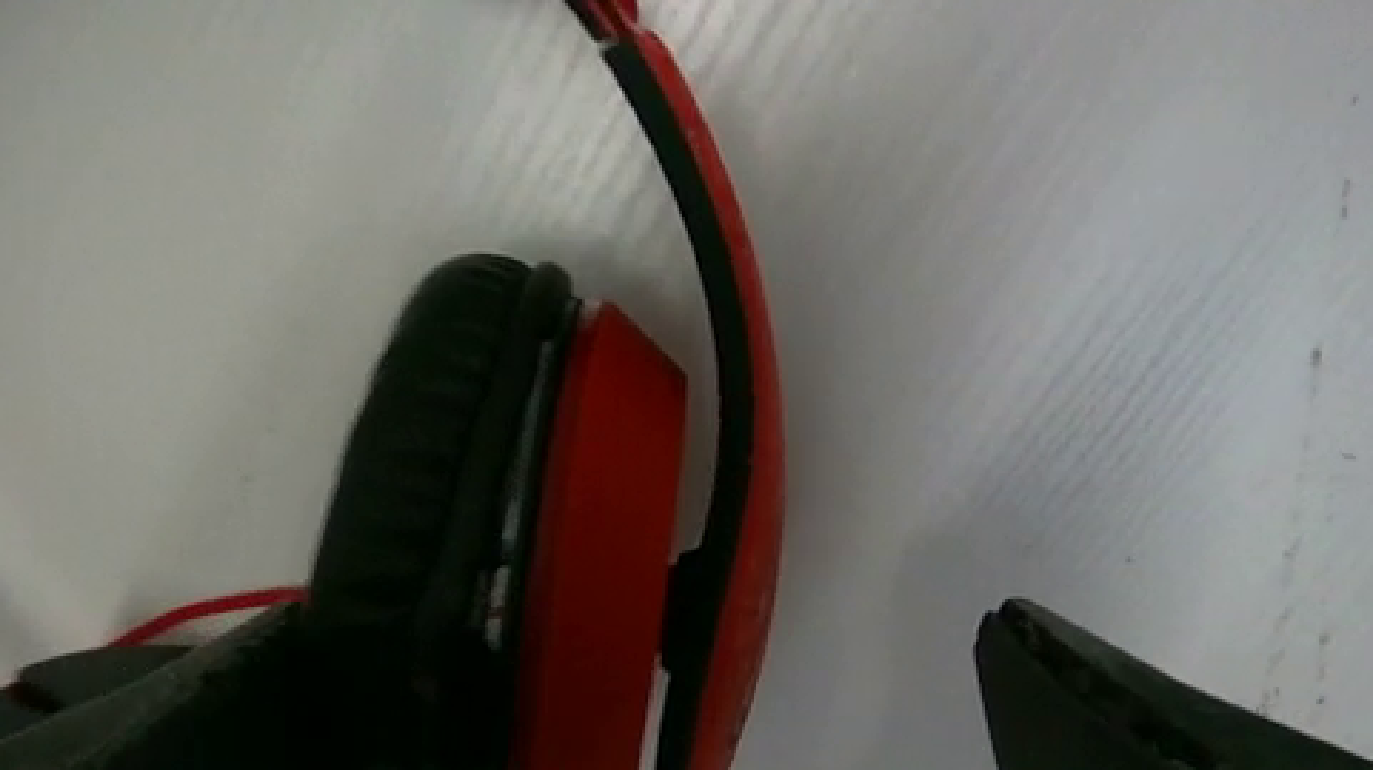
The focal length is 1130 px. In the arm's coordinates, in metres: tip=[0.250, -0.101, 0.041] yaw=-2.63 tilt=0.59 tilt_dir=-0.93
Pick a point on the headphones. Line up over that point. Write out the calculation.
Headphones: at (495, 606)
Where the gripper would land: (649, 625)
Gap right in the image ≈ -0.017 m
Gap up in the image ≈ 0.009 m
Image right, in the arm's axes = (cos(yaw), sin(yaw)) = (cos(-2.63), sin(-2.63)) = (-0.872, -0.490)
Image up, in the arm's axes = (-sin(yaw), cos(yaw)) = (0.490, -0.872)
Move = gap right × image right + gap up × image up = -0.017 × (-0.872, -0.490) + 0.009 × (0.490, -0.872) = (0.019, 0.000) m
New position = tip + move = (0.250, -0.101) + (0.019, 0.000) = (0.269, -0.101) m
Distance to move = √(0.019² + 0.000²) = 0.019 m
Lined up already (within 0.02 m)? 0.019 < 0.02, so yes
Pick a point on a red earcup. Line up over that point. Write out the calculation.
Red earcup: at (598, 586)
Where the gripper would land: (649, 625)
Gap right in the image ≈ -0.006 m
Gap up in the image ≈ 0.010 m
Image right, in the arm's axes = (cos(yaw), sin(yaw)) = (cos(-2.63), sin(-2.63)) = (-0.872, -0.490)
Image up, in the arm's axes = (-sin(yaw), cos(yaw)) = (0.490, -0.872)
Move = gap right × image right + gap up × image up = -0.006 × (-0.872, -0.490) + 0.010 × (0.490, -0.872) = (0.010, -0.006) m
New position = tip + move = (0.250, -0.101) + (0.010, -0.006) = (0.260, -0.107) m
Distance to move = √(0.010² + (-0.006)²) = 0.012 m
Lined up already (within 0.02 m)? 0.012 < 0.02, so yes
